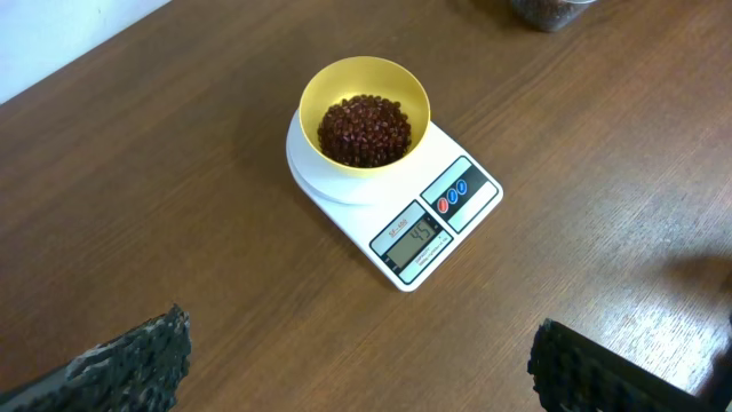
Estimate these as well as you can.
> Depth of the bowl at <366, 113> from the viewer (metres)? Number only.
0.380
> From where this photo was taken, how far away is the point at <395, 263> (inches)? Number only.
14.2
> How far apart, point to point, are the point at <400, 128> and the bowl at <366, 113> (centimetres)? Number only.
3.9
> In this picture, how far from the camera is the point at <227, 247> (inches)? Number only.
15.1
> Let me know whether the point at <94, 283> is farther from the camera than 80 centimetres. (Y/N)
N
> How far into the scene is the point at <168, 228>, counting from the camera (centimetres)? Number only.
39.0
